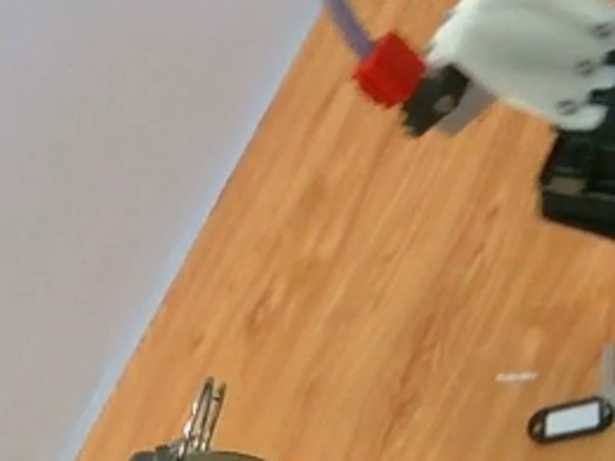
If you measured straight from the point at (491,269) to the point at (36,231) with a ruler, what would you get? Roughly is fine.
Around 41 centimetres.

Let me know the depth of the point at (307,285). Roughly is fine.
74 centimetres from the camera.

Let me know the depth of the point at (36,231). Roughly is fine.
Around 81 centimetres.

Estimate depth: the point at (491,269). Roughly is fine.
The depth is 62 centimetres.

